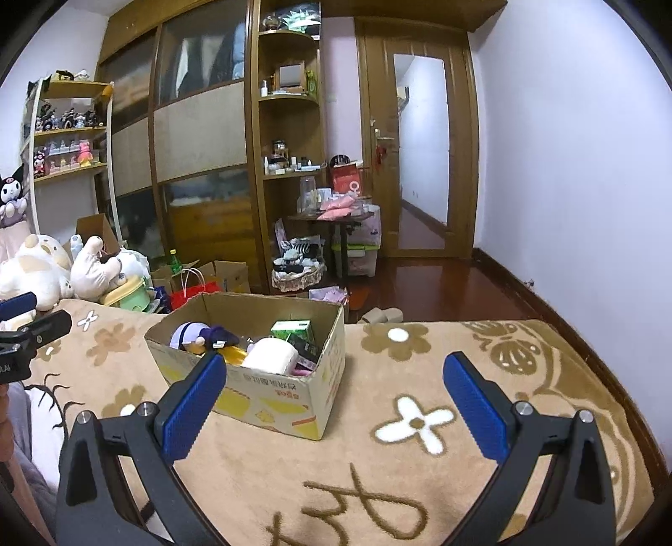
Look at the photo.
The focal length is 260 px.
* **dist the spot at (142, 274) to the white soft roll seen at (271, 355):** 105.9 cm.
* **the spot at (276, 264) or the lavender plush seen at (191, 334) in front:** The lavender plush seen at (191, 334).
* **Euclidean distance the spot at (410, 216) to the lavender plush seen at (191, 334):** 188.9 cm.
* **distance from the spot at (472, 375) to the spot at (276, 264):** 139.9 cm.
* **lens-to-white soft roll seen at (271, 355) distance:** 24.4 cm.
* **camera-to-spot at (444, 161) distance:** 171.0 cm.
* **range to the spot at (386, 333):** 43.7 cm.
